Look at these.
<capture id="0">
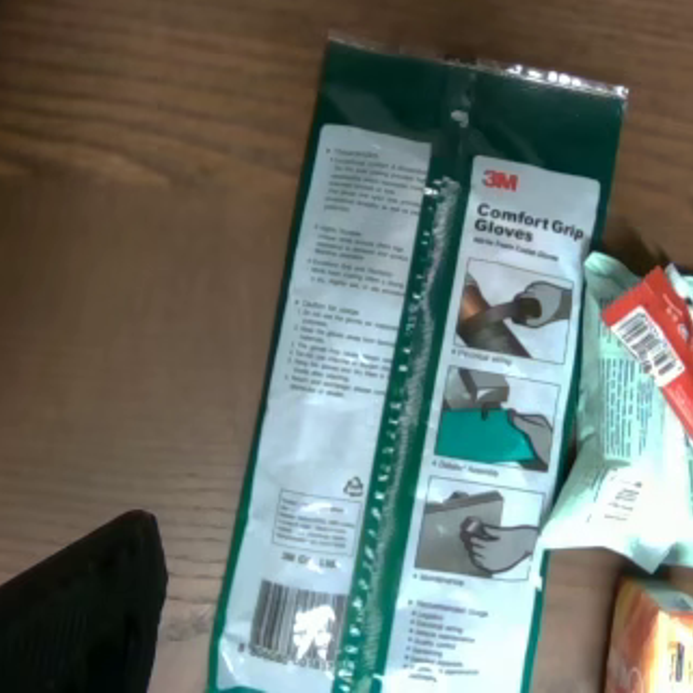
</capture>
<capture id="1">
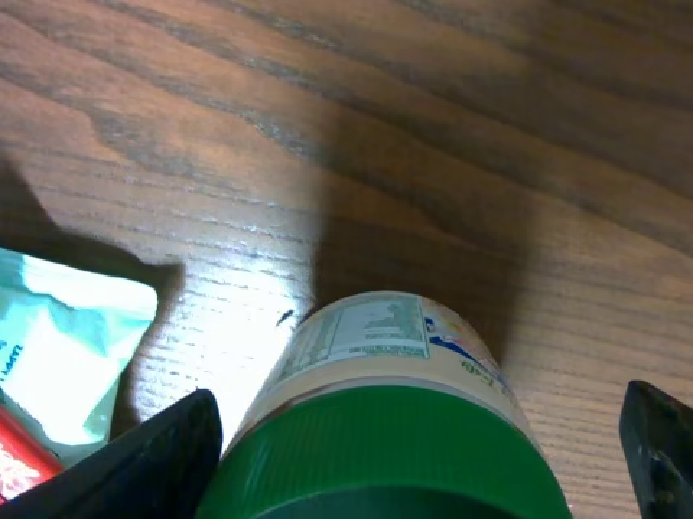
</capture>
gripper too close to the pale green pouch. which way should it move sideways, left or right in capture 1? Right
